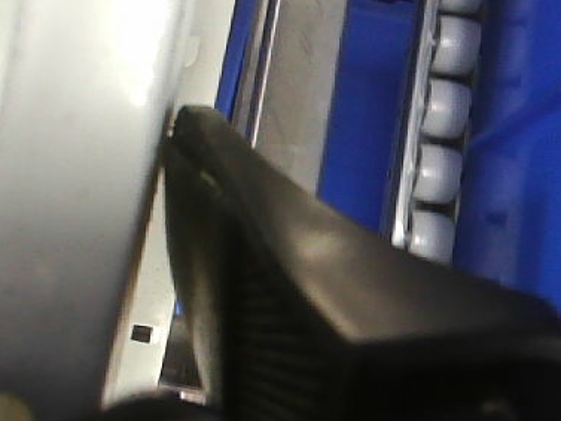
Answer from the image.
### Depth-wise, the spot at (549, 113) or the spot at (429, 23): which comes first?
the spot at (549, 113)

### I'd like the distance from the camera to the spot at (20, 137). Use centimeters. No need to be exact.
around 9 centimetres

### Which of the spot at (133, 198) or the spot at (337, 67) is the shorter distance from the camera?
the spot at (133, 198)

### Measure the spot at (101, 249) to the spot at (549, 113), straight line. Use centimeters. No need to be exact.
around 23 centimetres

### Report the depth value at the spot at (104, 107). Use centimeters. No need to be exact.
around 9 centimetres

